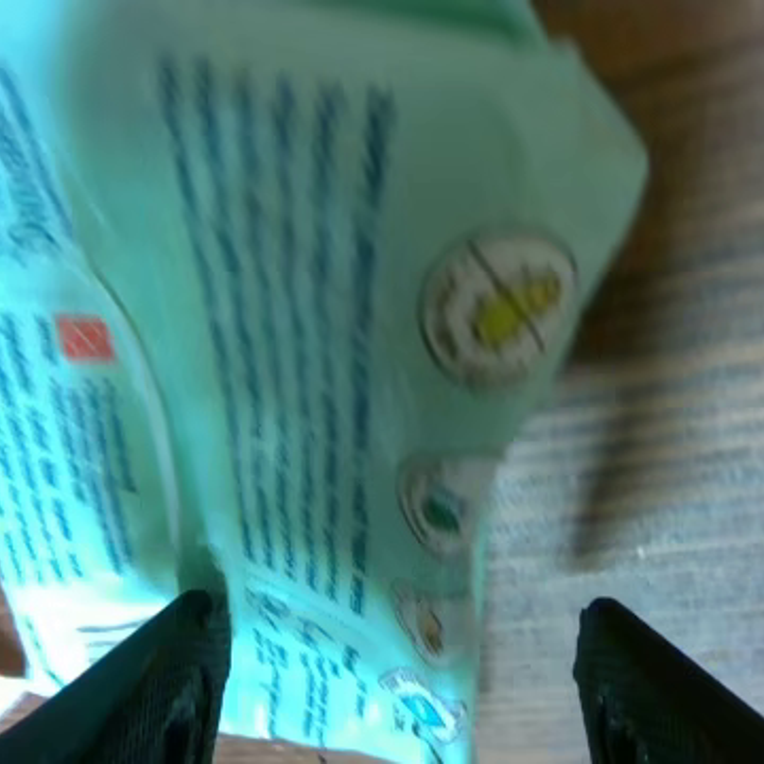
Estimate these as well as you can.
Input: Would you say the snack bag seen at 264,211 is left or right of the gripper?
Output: Left
